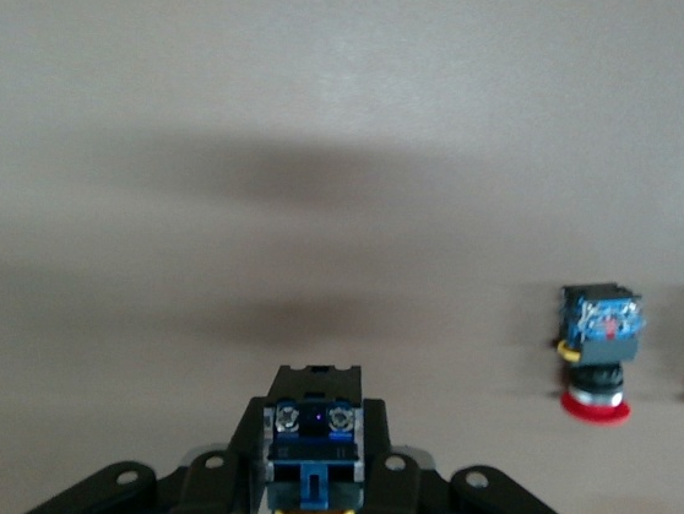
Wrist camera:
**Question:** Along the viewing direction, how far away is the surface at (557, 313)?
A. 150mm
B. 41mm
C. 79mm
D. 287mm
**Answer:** D

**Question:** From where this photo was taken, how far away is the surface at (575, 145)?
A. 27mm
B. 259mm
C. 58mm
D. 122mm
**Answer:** B

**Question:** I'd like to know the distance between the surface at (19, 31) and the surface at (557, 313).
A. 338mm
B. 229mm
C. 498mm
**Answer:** A

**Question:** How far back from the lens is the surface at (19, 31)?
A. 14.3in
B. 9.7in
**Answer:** B

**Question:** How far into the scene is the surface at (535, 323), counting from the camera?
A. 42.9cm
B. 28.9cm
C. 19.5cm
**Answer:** B

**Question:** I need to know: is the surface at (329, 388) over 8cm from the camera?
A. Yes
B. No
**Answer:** A

